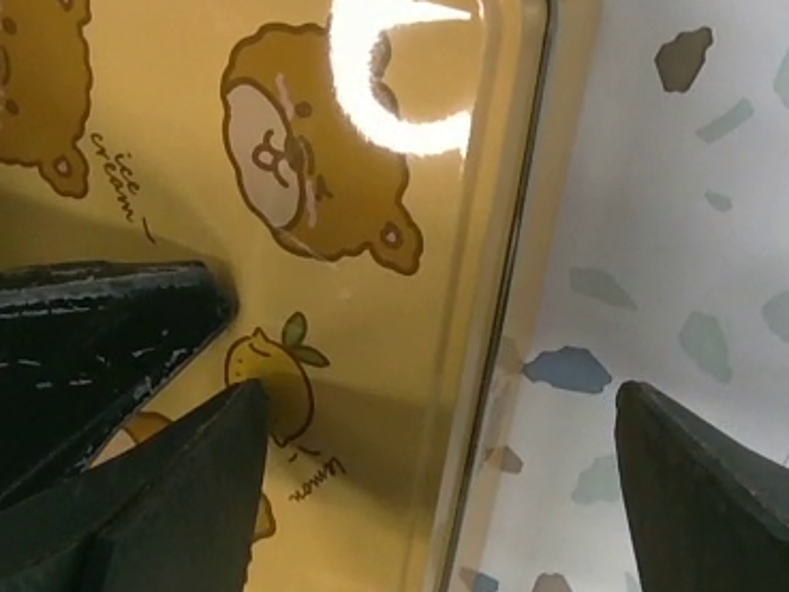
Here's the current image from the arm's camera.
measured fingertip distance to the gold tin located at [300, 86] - 6 centimeters
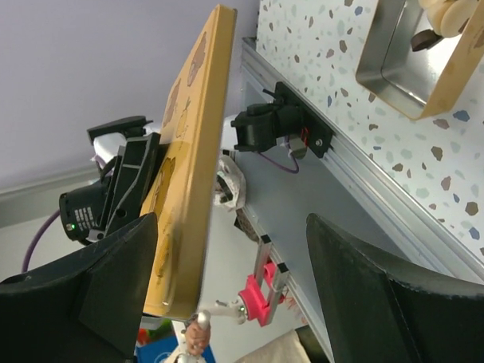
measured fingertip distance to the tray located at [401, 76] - 38 centimeters
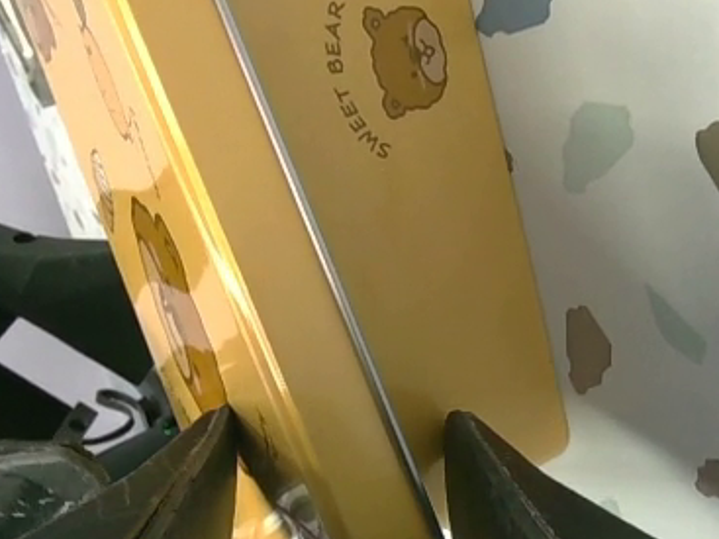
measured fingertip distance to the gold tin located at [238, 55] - 7 centimeters
